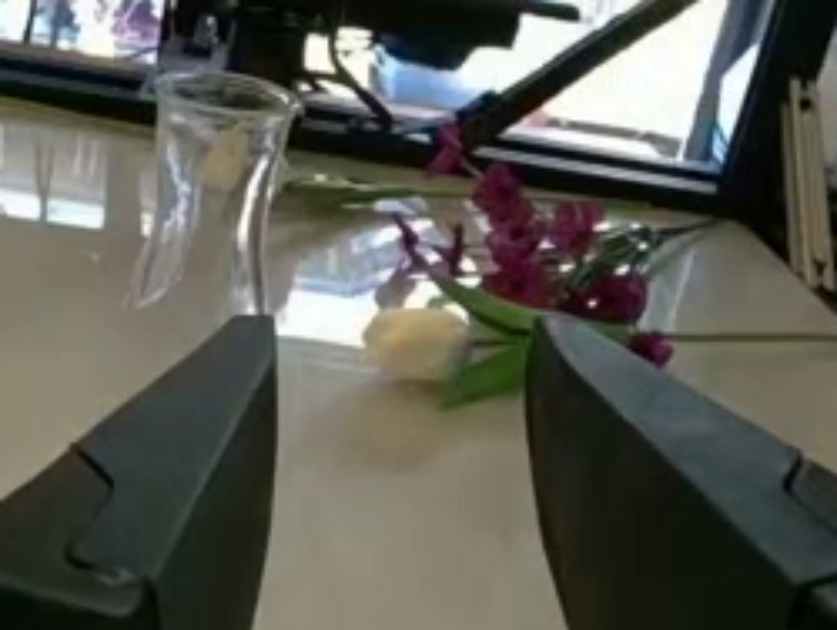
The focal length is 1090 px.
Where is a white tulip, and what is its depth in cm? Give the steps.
Position in the image: (416, 343)
Edges: (363, 345), (467, 345)
Size in pixels = 467 - 363 = 104 px
Actual size: about 4.5 cm
Distance from the camera = focal length * actual size / size in pixels = 1090 * 4.5 / 104 = 47.2 cm
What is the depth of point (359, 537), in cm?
36.9
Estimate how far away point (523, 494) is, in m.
0.41
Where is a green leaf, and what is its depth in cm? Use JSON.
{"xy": [490, 376], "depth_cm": 47.4}
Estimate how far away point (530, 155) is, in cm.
75.8
